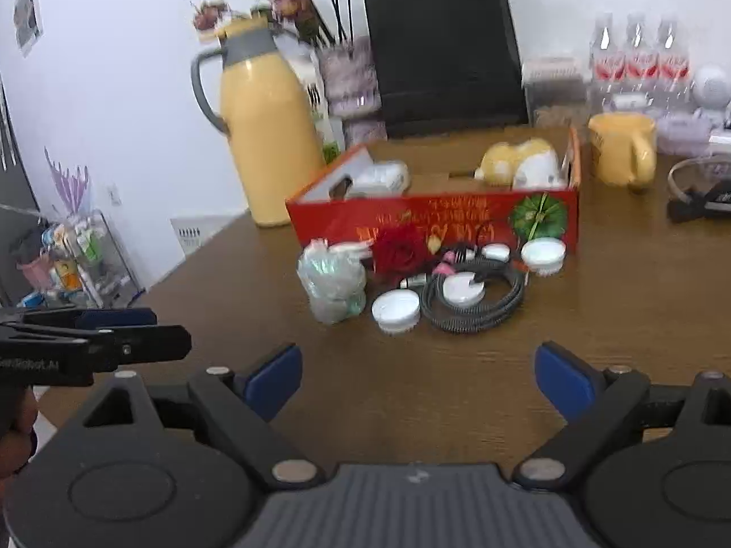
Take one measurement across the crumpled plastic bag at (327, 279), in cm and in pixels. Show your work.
Actual span ≈ 5.7 cm
Edges: (304, 289), (363, 266)
Apparent span = √((363 - 304)² + (289 - 266)²) = 63 px
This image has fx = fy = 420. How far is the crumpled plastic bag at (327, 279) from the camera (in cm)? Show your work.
Distance = focal length × actual span / apparent span = 420 × 5.7 / 63 = 38.0 cm
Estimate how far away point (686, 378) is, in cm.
24.0
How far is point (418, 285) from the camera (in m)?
0.40
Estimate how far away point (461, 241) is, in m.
0.43
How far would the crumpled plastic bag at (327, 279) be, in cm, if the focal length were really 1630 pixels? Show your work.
Distance = focal length × actual span / apparent span = 1630 × 5.7 / 63 = 147.5 cm
